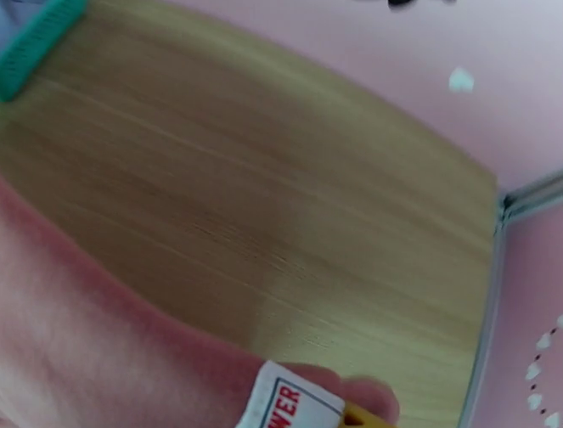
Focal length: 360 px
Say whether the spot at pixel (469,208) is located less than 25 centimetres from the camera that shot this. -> no
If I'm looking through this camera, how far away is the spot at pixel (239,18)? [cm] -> roughly 45.6 centimetres
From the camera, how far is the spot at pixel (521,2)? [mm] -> roughly 271 millimetres
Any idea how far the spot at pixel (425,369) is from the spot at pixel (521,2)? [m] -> roughly 0.459 metres
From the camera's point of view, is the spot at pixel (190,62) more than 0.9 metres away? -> no
